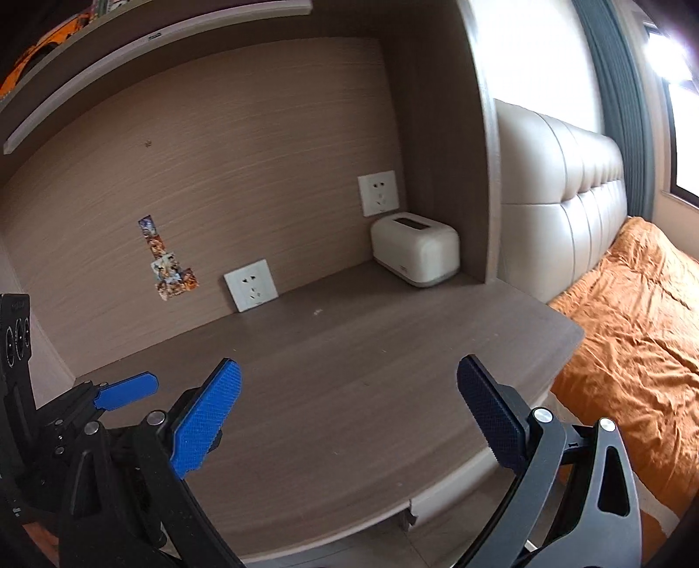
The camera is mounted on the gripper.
Question: How far away does the padded headboard near (559, 192) sit from the point where this was shot?
Answer: About 0.535 meters from the camera.

Question: How far off is the point at (534, 321) from whoever took this picture?
Answer: Estimated at 0.327 meters.

Question: The point at (305, 484) vs the point at (573, 210): is the first one farther from the camera?
Answer: nope

Question: The point at (433, 252) vs the point at (465, 418): is the first one nearer the camera?
Answer: nope

Question: Let me check the distance from the point at (573, 210) to the point at (444, 196).
Answer: approx 0.547 meters

Question: For the point at (282, 298) and the point at (444, 196), how much farther from the camera is the first?
Answer: It's 0.069 meters farther away.

Question: Between the point at (305, 484) and the padded headboard near (559, 192), what's the distance?
Answer: Best guess: 0.836 meters.

